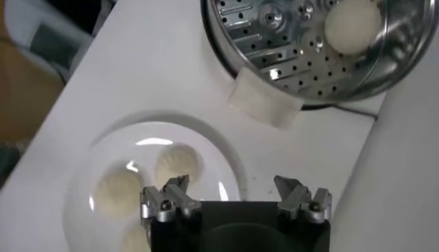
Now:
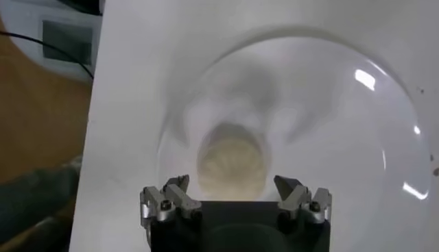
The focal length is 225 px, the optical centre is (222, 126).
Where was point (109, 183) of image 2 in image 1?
[37, 176]
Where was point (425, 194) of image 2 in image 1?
hidden
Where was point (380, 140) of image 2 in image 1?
[221, 197]
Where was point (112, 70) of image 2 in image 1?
[67, 105]
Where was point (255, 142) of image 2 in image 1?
[142, 177]
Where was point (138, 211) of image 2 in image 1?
[50, 200]
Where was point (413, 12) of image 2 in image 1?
[261, 128]
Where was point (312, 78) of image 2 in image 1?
[188, 149]
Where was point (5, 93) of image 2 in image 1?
out of view
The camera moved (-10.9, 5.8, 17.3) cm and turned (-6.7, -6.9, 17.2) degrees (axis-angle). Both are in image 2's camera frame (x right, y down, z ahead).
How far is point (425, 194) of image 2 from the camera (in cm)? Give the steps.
In image 1: hidden, so can't triangulate
Estimated depth ≈ 27.4 cm
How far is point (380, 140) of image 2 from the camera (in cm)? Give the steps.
In image 1: (221, 197)
Lens distortion: small
Without the rotation = (221, 197) rotated by (6.7, 6.9, -17.2) degrees = (264, 163)
Parallax in x = 264 − 380 = -116 px
Pixels from centre = 264 − 222 = 42 px
Depth = (focal length × move right − pixels from centre × move ahead) ÷ parallax = (225 × (-10.9) − 42 × 17.3) ÷ (-116) = (-2452.5 − 726.6) ÷ (-116) = -3179.1 ÷ (-116) = 27.4 cm
